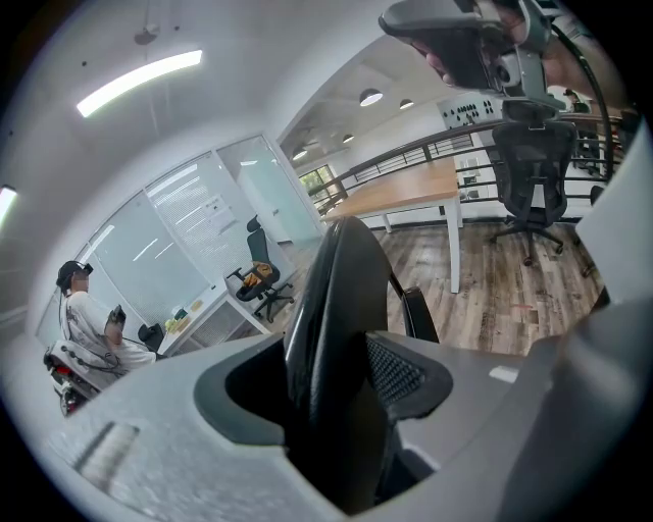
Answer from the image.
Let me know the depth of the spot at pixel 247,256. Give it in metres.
2.187 metres or so.
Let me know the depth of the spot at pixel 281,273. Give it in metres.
2.555 metres or so.
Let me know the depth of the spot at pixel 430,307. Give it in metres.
0.955 metres or so.
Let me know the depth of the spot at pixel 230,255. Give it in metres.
2.029 metres or so.
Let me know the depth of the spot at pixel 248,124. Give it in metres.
2.039 metres or so.
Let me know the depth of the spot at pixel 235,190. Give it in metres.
2.040 metres or so.
